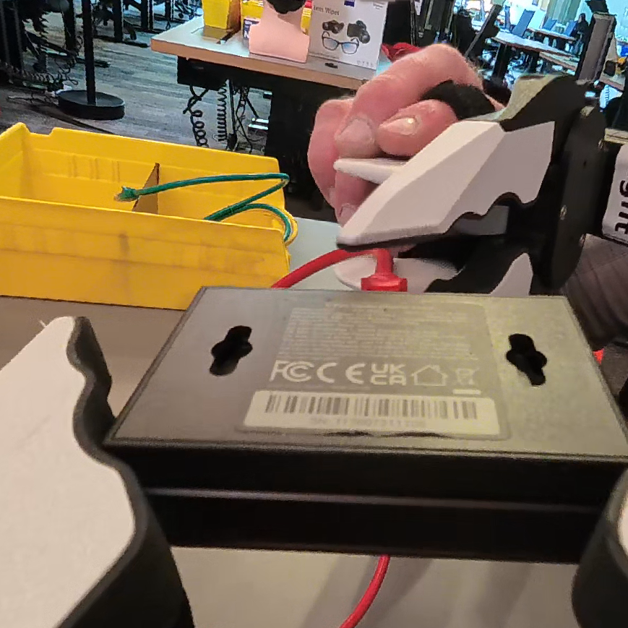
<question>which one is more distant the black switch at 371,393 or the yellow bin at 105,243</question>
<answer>Between the black switch at 371,393 and the yellow bin at 105,243, the greater distance from the camera belongs to the yellow bin.</answer>
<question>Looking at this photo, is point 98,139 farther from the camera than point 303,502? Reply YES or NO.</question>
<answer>YES.</answer>
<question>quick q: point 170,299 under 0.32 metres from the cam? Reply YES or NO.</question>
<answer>NO.</answer>
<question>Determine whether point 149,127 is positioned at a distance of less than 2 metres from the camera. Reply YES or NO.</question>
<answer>NO.</answer>
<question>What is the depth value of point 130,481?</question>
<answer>From the lens, point 130,481 is about 0.081 metres away.</answer>
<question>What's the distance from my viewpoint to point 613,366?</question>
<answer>By my estimate, point 613,366 is 1.804 metres from the camera.</answer>
